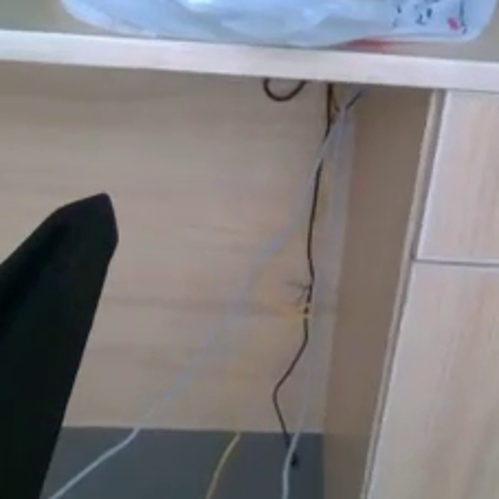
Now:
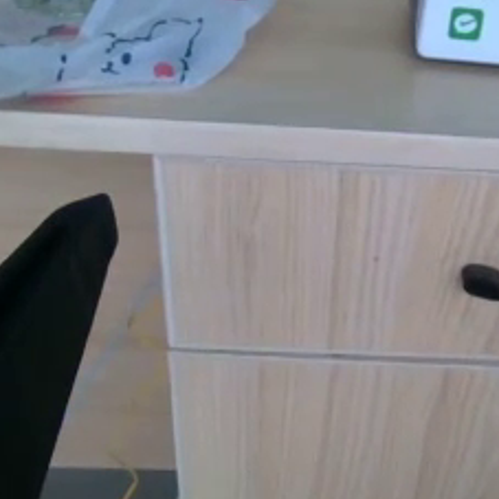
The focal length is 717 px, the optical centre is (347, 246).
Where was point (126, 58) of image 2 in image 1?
[429, 12]
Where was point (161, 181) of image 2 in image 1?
[448, 112]
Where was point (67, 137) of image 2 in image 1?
[388, 74]
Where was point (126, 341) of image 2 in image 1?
[238, 303]
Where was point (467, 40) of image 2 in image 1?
out of view
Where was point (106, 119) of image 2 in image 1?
[423, 59]
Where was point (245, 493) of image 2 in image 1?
[443, 397]
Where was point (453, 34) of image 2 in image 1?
out of view
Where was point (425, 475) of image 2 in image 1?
out of view
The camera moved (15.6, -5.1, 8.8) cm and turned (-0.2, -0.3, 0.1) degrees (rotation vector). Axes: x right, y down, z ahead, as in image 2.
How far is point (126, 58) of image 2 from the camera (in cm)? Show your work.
Same point in image 1: (429, 12)
Lens distortion: small
With the camera's turn undone = (429, 12) rotated by (0.2, 0.3, -0.1) degrees = (432, 9)
Disparity in x = 432 − 126 = 306 px
Pixels from centre = 432 − 347 = 85 px
Depth = (focal length × move right − pixels from centre × move ahead) ÷ disparity = (717 × 15.6 − 85 × 8.8) ÷ 306 = (11185.2 − 748) ÷ 306 = 10437.2 ÷ 306 = 34.1 cm
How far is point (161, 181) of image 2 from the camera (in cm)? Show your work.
Same point in image 1: (448, 112)
Lens distortion: small
With the camera's turn undone = (448, 112) rotated by (0.2, 0.3, -0.1) degrees = (452, 109)
Disparity in x = 452 − 161 = 291 px
Pixels from centre = 452 − 347 = 105 px
Depth = (focal length × move right − pixels from centre × move ahead) ÷ disparity = (717 × 15.6 − 105 × 8.8) ÷ 291 = (11185.2 − 924) ÷ 291 = 10261.2 ÷ 291 = 35.3 cm
